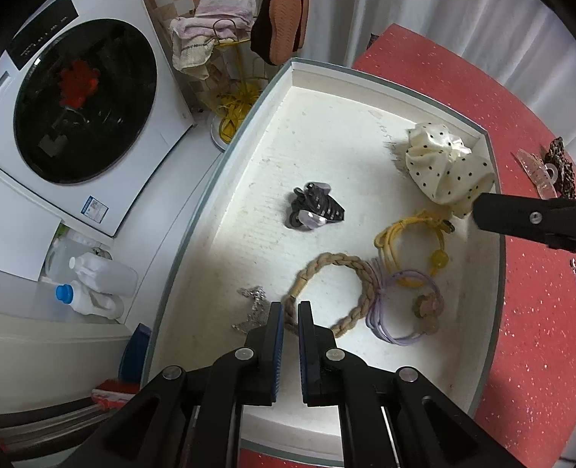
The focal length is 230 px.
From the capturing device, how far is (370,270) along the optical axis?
0.467 feet

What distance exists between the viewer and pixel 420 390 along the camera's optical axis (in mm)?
52

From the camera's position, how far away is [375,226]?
6.09 inches

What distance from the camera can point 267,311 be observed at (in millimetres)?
138

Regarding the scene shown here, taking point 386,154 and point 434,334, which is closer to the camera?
point 434,334

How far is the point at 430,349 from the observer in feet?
0.41

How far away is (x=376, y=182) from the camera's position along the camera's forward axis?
166 millimetres

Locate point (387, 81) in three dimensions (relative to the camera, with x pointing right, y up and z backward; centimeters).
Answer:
(8.9, 14.2, -16.8)

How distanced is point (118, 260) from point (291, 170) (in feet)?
2.86

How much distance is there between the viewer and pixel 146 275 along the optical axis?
713 mm

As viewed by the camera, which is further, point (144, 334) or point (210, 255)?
point (144, 334)

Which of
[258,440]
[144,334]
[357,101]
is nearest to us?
[258,440]

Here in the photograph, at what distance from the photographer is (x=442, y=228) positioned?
0.473ft

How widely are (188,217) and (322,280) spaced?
0.74 meters

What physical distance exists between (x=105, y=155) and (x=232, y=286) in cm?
71.7

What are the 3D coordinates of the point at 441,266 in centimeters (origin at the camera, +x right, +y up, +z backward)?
(10.9, -2.1, -14.0)

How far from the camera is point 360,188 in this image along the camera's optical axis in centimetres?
16.5

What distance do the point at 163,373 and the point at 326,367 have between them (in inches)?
2.27

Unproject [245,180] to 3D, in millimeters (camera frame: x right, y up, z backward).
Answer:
(-31, 40, -170)

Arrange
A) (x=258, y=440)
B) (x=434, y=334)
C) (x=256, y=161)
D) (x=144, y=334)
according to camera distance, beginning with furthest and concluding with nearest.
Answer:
(x=144, y=334), (x=256, y=161), (x=434, y=334), (x=258, y=440)

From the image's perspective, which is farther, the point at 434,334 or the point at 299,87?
the point at 299,87

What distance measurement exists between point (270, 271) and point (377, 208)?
0.284 ft

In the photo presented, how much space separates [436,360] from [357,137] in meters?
0.18
